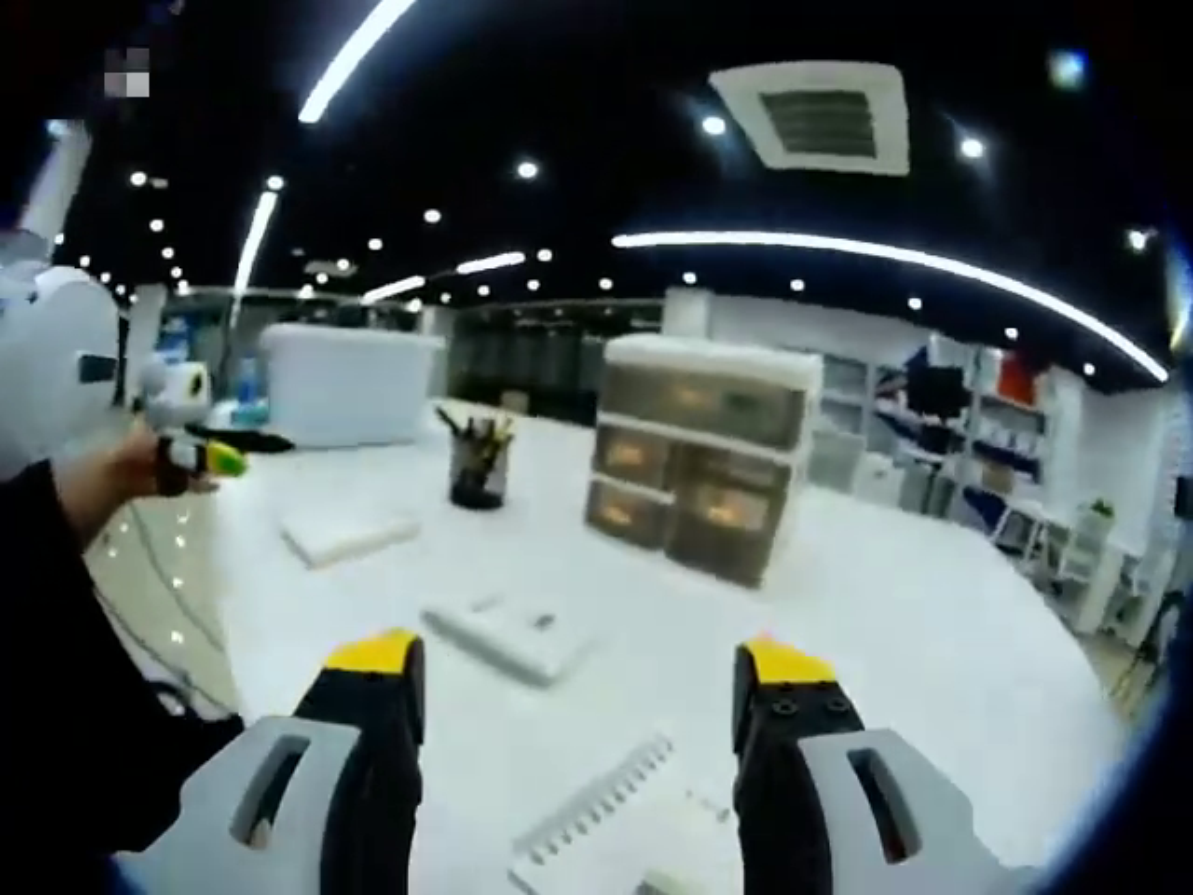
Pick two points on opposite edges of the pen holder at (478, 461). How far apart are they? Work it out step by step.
True span ~ 7.5 cm
Edges: (450, 471), (506, 476)
Span in the image = sqrt((506 - 450)**2 + (476 - 471)**2) = 56 px
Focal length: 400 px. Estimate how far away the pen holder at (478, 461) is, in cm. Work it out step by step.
Distance from the camera = focal length * true span / span in the image = 400 * 7.5 / 56 = 53.6 cm
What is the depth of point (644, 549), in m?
0.429
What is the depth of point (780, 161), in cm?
164.9
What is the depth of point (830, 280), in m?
3.877
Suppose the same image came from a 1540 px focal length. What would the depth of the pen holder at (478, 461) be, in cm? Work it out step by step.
Distance from the camera = focal length * true span / span in the image = 1540 * 7.5 / 56 = 206.2 cm
